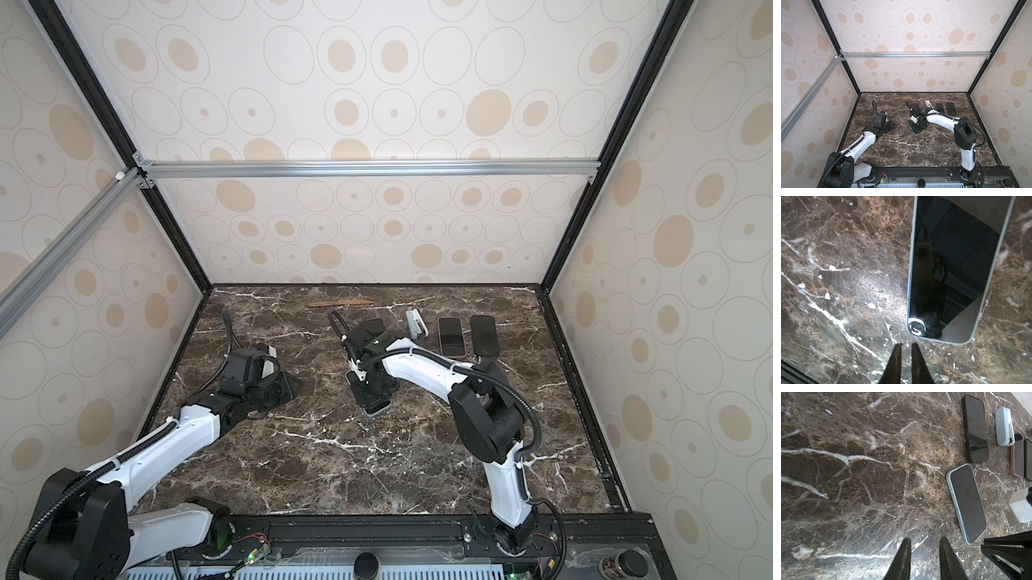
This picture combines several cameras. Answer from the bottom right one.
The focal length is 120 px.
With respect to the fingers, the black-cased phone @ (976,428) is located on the right.
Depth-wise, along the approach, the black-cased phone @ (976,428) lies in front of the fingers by 0.246 meters.
